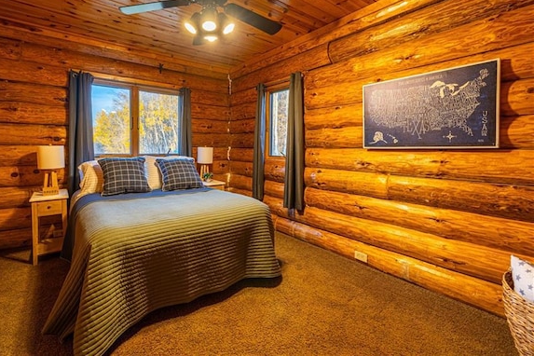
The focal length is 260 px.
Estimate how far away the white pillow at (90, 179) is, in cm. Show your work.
Endpoints: (90, 161), (90, 193)
True size ≈ 35.2 cm
Size in the image = 193 - 161 = 32 px
Distance from the camera = focal length * true size / size in the image = 260 * 35.2 / 32 = 286.0 cm
